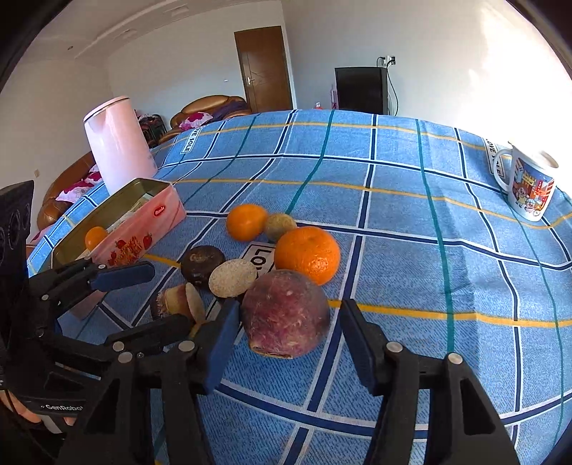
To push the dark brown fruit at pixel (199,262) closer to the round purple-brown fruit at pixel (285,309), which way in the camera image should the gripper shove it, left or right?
Right.

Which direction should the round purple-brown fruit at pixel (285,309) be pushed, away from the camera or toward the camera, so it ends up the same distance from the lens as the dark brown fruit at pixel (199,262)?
Away from the camera.

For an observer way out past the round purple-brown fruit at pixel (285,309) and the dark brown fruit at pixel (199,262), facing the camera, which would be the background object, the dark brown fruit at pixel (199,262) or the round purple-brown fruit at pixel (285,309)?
The round purple-brown fruit.

